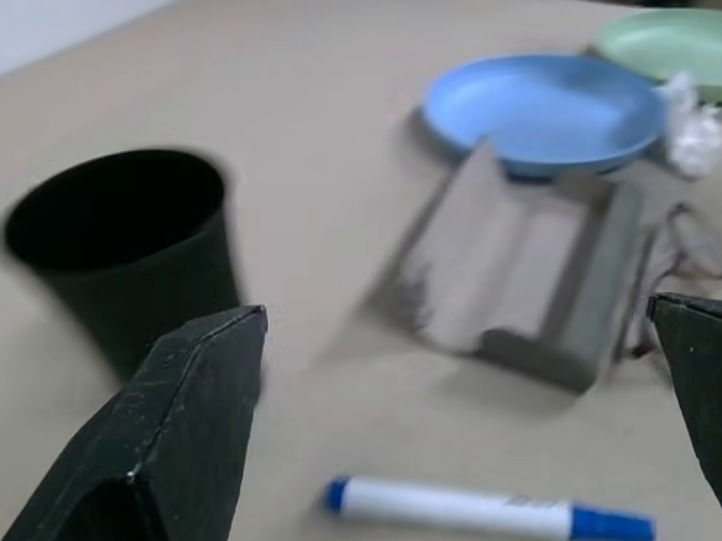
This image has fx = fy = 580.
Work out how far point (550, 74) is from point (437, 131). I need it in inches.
about 5.8 in
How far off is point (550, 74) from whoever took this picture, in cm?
about 49.5 cm
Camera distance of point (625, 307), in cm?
about 28.9 cm
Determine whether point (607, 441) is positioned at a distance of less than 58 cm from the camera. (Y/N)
Y
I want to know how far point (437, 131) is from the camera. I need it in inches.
about 16.8 in
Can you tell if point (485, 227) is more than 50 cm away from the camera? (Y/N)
N
